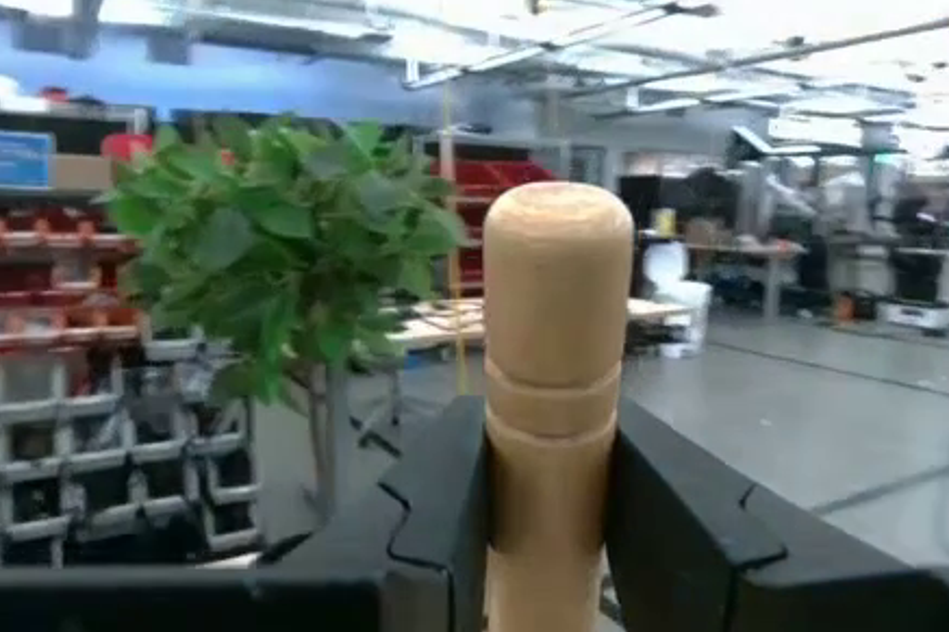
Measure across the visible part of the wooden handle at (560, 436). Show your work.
Physical span ≈ 1.6 cm
Opposite edges: (489, 436), (613, 436)
Apparent span = 613 − 489 = 124 px
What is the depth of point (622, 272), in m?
0.082
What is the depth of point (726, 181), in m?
5.930
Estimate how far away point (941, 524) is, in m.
2.646
